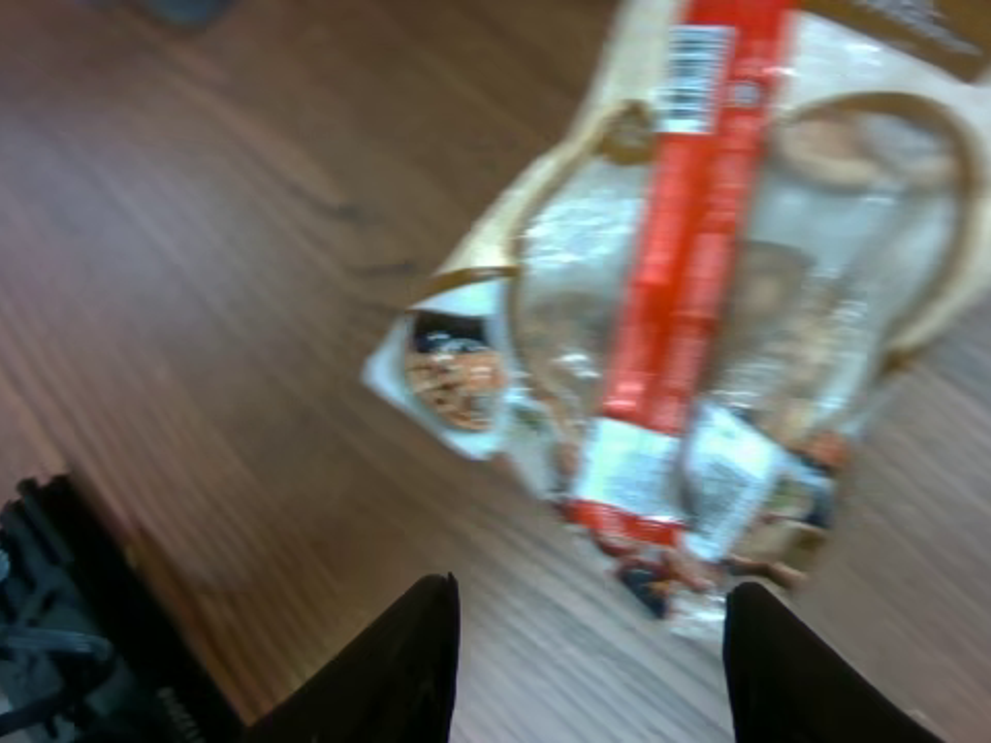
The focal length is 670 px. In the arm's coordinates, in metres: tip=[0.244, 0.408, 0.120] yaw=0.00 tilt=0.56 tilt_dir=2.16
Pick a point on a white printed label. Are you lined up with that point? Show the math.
White printed label: at (733, 457)
Where the gripper would land: (713, 502)
Error right in the image ≈ 0.005 m
Error up in the image ≈ 0.013 m
Image right, in the arm's axes = (cos(yaw), sin(yaw)) = (cos(0.00), sin(0.00)) = (1.000, 0.000)
Image up, in the arm's axes = (-sin(yaw), cos(yaw)) = (0.000, 1.000)
Move = error right * image right + error up * image up = 0.005 * (1.000, 0.000) + 0.013 * (0.000, 1.000) = (0.005, 0.013) m
Goal = tip + move = (0.244, 0.408) + (0.005, 0.013) = (0.249, 0.421) m
Distance to move = sqrt(0.005^2 + 0.013^2) = 0.014 m
Lined up (within 0.02 m)? 0.014 < 0.02, so yes
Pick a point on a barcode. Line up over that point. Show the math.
Barcode: at (700, 42)
Where the gripper would land: (713, 502)
Error right in the image ≈ -0.003 m
Error up in the image ≈ 0.131 m
Image right, in the arm's axes = (cos(yaw), sin(yaw)) = (cos(0.00), sin(0.00)) = (1.000, 0.000)
Image up, in the arm's axes = (-sin(yaw), cos(yaw)) = (0.000, 1.000)
Move = error right * image right + error up * image up = -0.003 * (1.000, 0.000) + 0.131 * (0.000, 1.000) = (-0.003, 0.131) m
Goal = tip + move = (0.244, 0.408) + (-0.003, 0.131) = (0.241, 0.539) m
Distance to move = sqrt((-0.003)^2 + 0.131^2) = 0.131 m
Lined up before moving (within 0.02 m)? 0.131 >= 0.02, so no
